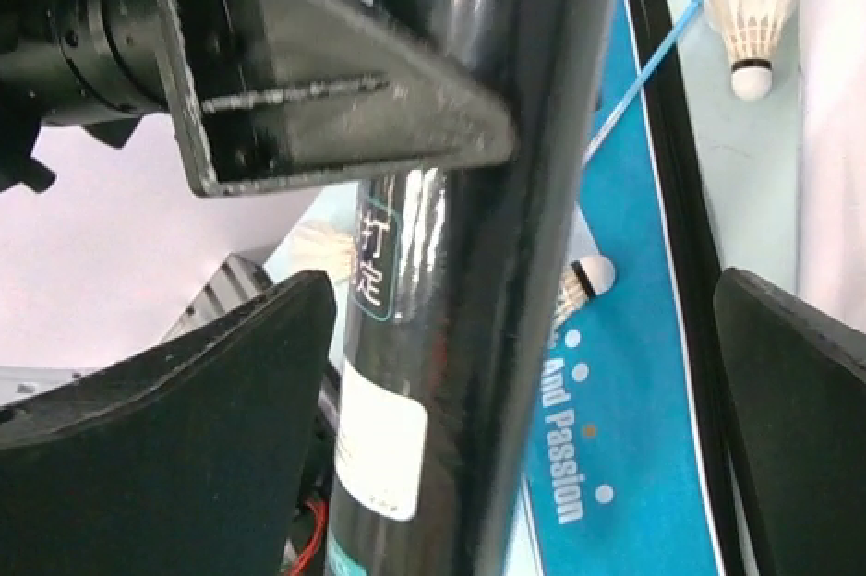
[request] Is the straight-line separation between the white shuttlecock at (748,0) and the gripper's fingertips more than 80 centimetres? Write 1 for yes and 0 for no.
[reply] 0
[request] Looking through the camera, how would the white shuttlecock at (748,0) have to move, left/right, up/down and forward/back, to end up at the blue cover at (625,540)? (in centimeters) Use signs: + is right and up and forward.
[reply] [-10, -31, -10]
